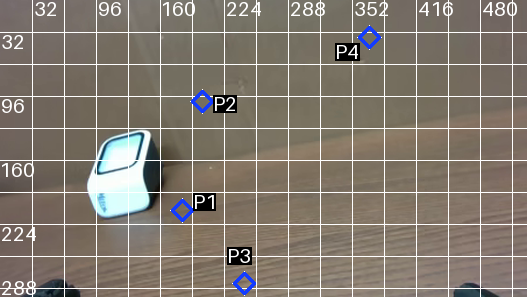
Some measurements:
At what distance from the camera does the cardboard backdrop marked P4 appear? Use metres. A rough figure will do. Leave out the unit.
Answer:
0.55
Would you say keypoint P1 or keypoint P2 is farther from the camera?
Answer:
keypoint P2
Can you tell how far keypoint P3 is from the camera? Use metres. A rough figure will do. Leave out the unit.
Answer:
0.37
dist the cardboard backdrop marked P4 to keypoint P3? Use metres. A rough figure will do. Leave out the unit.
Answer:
0.39
